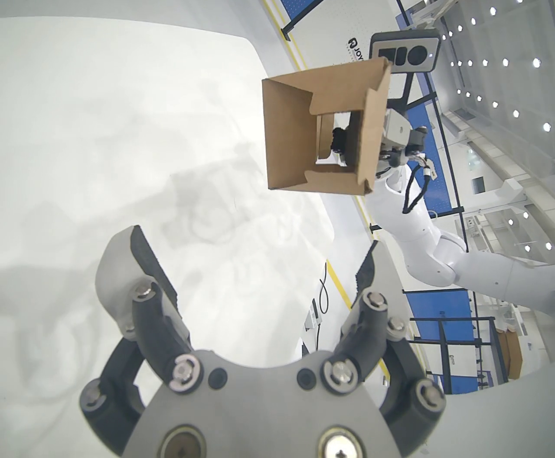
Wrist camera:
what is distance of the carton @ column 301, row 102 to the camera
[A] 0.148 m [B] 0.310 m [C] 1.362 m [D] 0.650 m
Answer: [A] 0.148 m
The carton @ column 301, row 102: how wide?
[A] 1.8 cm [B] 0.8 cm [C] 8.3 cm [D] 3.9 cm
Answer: [C] 8.3 cm
